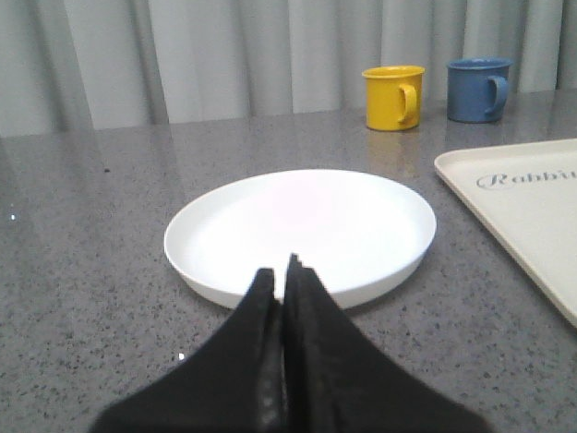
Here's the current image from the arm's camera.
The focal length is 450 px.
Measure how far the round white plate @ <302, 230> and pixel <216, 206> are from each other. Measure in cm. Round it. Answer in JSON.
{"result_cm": 8}

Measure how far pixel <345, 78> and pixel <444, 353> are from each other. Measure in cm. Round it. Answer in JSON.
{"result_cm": 56}

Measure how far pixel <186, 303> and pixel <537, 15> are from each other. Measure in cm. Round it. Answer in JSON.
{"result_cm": 67}

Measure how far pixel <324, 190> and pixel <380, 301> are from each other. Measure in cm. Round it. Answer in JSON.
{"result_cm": 16}

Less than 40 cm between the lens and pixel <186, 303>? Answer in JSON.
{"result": true}

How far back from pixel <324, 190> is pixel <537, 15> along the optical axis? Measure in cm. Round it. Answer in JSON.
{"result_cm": 26}

